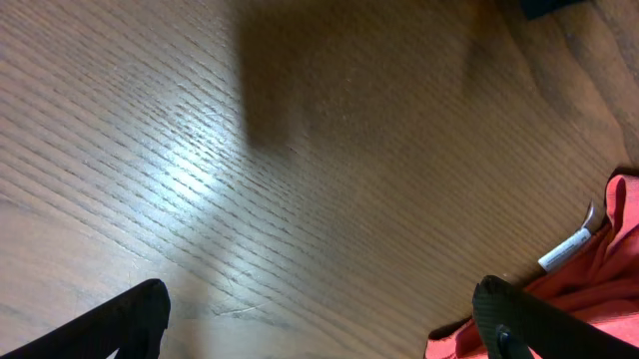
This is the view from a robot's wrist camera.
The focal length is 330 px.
Question: What is the distance between the camera and pixel x=425, y=315?
[a] 77.4 cm [b] 151.8 cm [c] 20.1 cm [d] 39.5 cm
Answer: c

Question: Is the white tag at x=565, y=248 more than 10 cm from where the picture was taken?
[a] No [b] Yes
Answer: b

Question: Can you estimate how far pixel x=43, y=41 is from the white tag at x=565, y=248?
[a] 105.5 cm [b] 205.8 cm [c] 54.1 cm [d] 27.7 cm
Answer: d

Question: How far apart, point to point, are pixel x=425, y=315 and pixel x=277, y=75?
[a] 50.7 cm [b] 16.7 cm [c] 9.6 cm [d] 29.1 cm
Answer: b

Question: Between pixel x=130, y=279 and pixel x=227, y=56, which is further from where the shot was taken?
[a] pixel x=227, y=56 [b] pixel x=130, y=279
Answer: b

